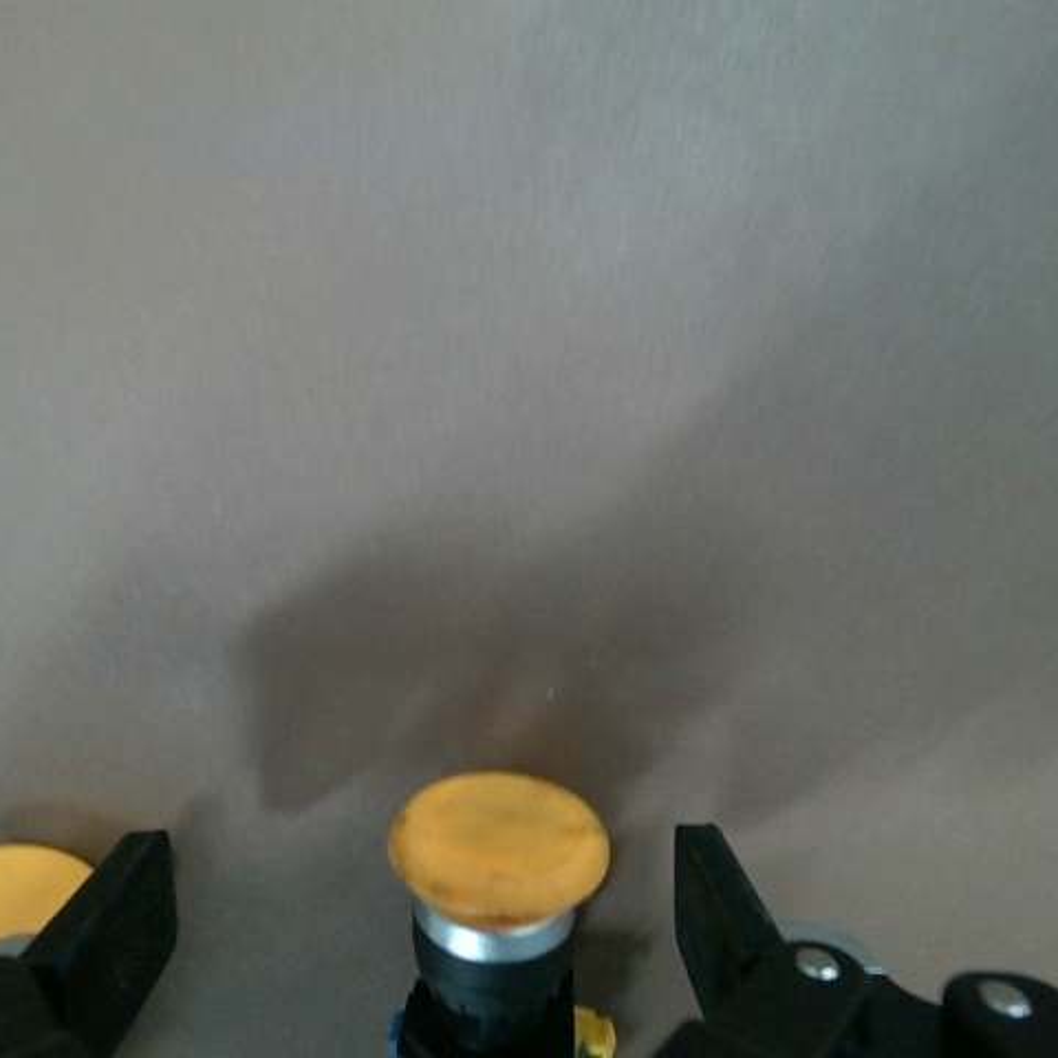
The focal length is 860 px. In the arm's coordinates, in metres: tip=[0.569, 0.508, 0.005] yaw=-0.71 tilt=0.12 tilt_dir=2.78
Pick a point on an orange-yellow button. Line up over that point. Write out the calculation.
Orange-yellow button: pixel (499, 856)
Going straight down, the gripper lands at: (425, 842)
Offset right in the picture ≈ 0.016 m
Offset up in the picture ≈ 0.010 m
Picture right, in the arm's axes = (cos(yaw), sin(yaw)) = (cos(-0.71), sin(-0.71)) = (0.758, -0.652)
Picture up, in the arm's axes = (-sin(yaw), cos(yaw)) = (0.652, 0.758)
Move = offset right × picture right + offset up × picture up = 0.016 × (0.758, -0.652) + 0.010 × (0.652, 0.758) = (0.019, -0.003) m
Target = tip + move = (0.569, 0.508) + (0.019, -0.003) = (0.588, 0.505) m
Length of the move = √(0.019² + (-0.003)²) = 0.019 m
Lined up already (within 0.02 m)? 0.019 < 0.02, so yes
